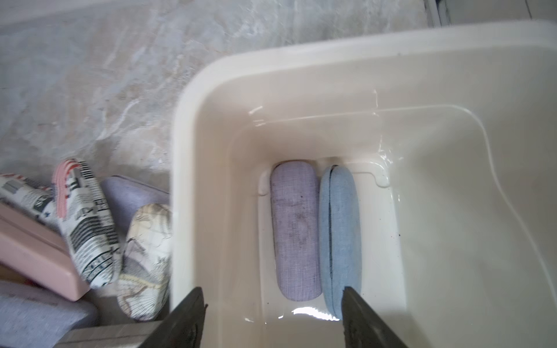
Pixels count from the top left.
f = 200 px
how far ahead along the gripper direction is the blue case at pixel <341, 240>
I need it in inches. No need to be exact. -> roughly 4 inches
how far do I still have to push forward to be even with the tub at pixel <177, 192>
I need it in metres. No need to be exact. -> roughly 0.03 metres
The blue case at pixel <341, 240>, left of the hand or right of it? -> right
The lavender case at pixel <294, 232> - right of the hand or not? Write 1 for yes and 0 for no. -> 1
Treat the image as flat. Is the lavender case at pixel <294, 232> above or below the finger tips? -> above
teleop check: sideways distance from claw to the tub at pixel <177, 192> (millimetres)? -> 51 millimetres to the left
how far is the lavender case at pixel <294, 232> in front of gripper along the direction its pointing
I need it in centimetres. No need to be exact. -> roughly 12 centimetres
